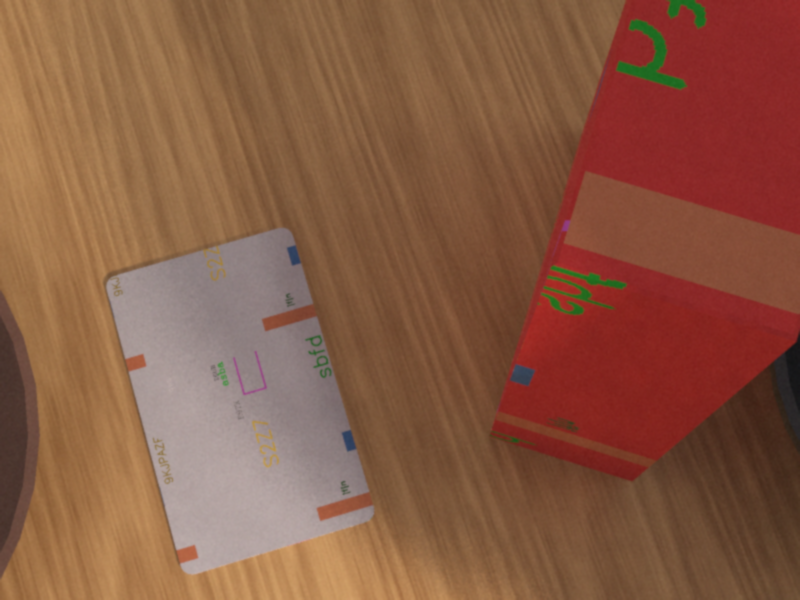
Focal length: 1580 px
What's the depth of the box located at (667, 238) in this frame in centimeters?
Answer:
25.3
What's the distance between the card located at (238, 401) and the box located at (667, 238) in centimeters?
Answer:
20.3
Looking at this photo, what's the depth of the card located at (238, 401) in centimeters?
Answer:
43.2
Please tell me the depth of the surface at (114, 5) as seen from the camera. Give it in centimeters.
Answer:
46.1
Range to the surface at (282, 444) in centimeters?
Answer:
43.0
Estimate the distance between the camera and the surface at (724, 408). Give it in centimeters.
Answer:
43.3
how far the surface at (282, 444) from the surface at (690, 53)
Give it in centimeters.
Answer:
20.4
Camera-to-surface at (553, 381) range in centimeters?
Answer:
33.5
